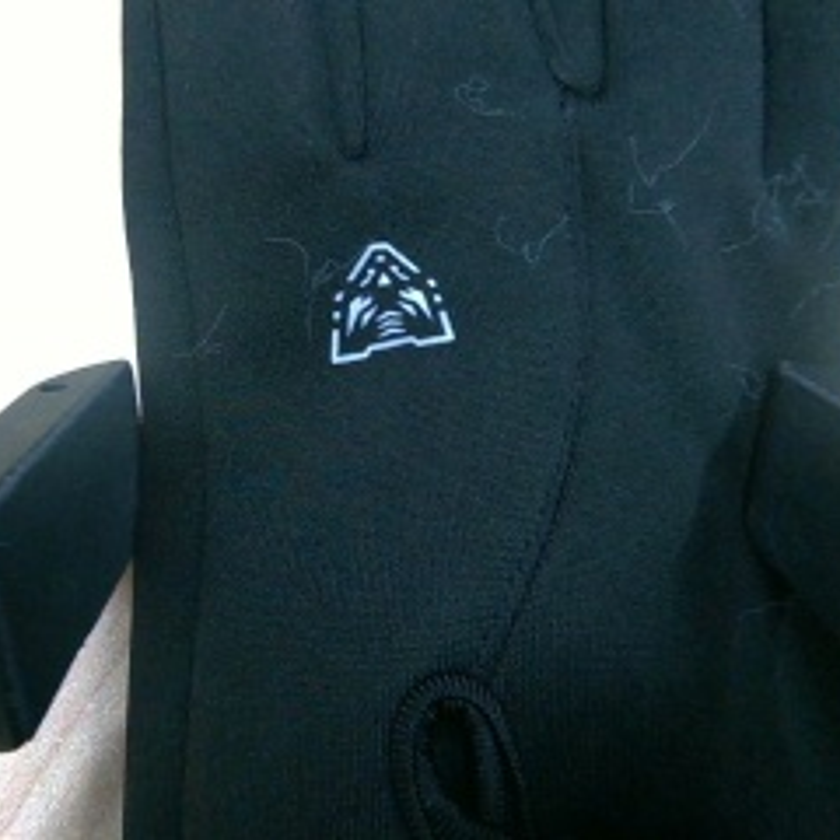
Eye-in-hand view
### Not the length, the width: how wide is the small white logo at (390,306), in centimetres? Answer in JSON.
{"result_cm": 1.4}

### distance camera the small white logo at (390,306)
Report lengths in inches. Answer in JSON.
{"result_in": 4.0}

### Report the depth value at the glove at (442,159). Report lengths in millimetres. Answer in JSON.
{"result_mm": 106}

